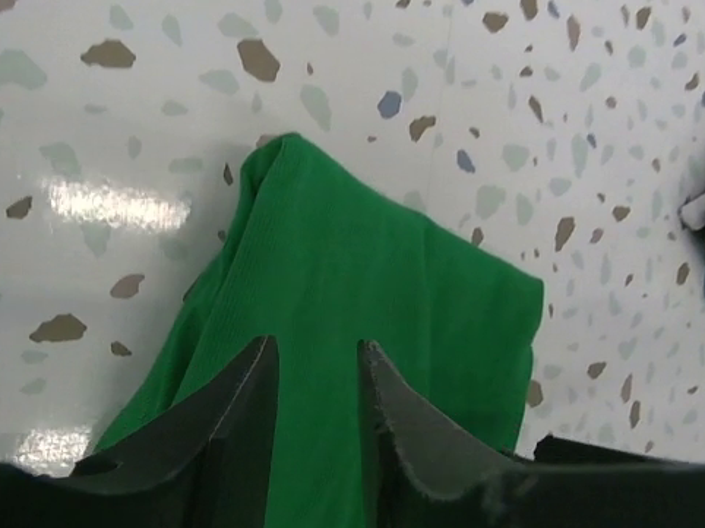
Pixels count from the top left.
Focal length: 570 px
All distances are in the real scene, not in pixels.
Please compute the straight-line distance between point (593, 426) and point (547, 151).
Around 18.9cm
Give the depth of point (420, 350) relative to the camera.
Around 27.3cm
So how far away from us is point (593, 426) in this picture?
Around 38.8cm
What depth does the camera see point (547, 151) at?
Around 34.5cm
